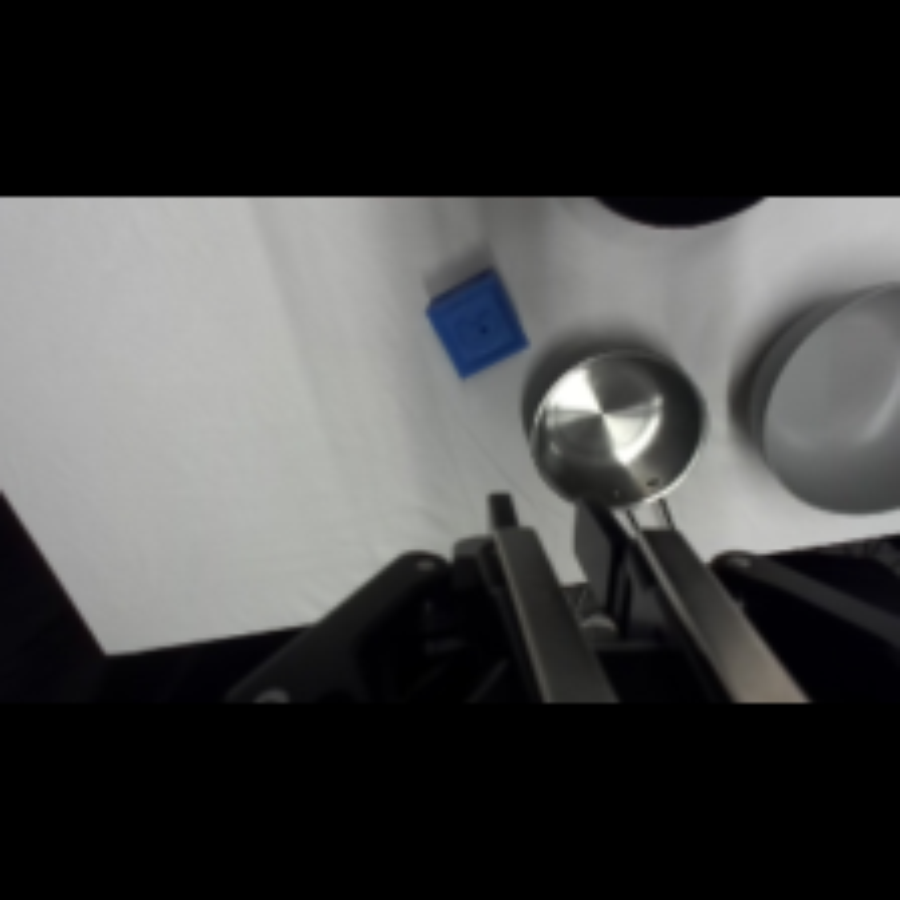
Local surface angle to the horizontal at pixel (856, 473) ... 60°
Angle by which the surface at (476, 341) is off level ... 2°
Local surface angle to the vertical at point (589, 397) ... 88°
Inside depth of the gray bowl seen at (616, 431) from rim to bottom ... 3.6 cm
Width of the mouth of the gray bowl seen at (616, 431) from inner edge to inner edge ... 12.8 cm
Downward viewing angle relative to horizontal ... 67°
